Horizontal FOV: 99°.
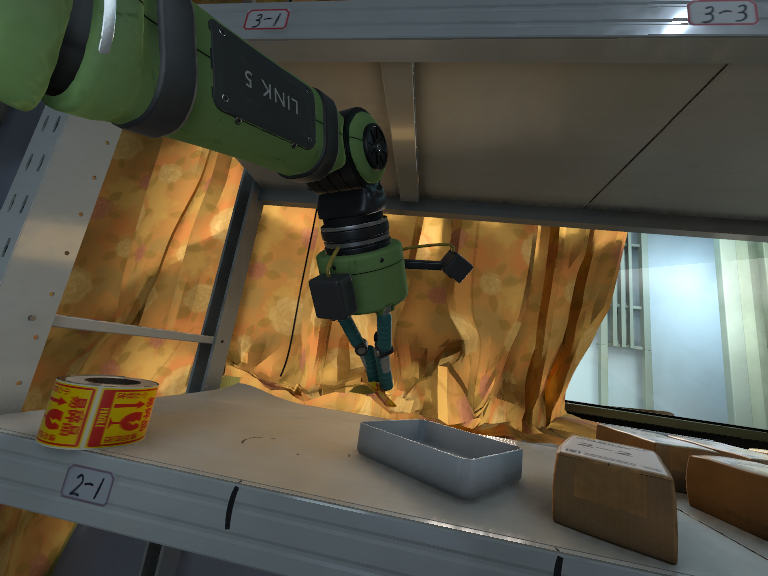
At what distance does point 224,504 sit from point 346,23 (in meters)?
0.474

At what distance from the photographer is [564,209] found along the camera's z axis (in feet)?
2.224

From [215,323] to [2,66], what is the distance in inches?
27.11

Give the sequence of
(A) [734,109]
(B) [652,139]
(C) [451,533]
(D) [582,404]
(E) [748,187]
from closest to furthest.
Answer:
(C) [451,533] < (A) [734,109] < (B) [652,139] < (E) [748,187] < (D) [582,404]

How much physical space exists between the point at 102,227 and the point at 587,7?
1122 millimetres

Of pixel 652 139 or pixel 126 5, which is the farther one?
pixel 652 139

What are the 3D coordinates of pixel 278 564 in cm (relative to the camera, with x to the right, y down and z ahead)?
(-7.8, 20.4, 24.2)

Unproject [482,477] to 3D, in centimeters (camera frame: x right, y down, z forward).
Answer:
(9.1, 17.5, 30.3)

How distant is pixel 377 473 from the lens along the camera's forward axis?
32.7cm

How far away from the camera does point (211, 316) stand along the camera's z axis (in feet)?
2.337

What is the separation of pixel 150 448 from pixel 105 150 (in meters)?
0.372

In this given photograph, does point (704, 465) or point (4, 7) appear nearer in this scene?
point (4, 7)

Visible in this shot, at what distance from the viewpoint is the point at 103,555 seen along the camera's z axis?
71.8 centimetres

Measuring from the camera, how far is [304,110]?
0.682 feet

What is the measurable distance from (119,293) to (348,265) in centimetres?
88.3

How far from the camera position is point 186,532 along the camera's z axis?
255mm

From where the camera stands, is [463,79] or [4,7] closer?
[4,7]

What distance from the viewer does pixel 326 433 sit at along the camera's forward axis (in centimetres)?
45.9

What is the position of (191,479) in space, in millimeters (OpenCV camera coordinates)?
(-155, 154, 263)

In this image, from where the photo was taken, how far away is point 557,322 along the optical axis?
2.314ft

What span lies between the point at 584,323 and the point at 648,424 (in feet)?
1.049

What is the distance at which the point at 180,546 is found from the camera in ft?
0.829

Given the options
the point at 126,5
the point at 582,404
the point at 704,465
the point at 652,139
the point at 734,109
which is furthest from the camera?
the point at 582,404
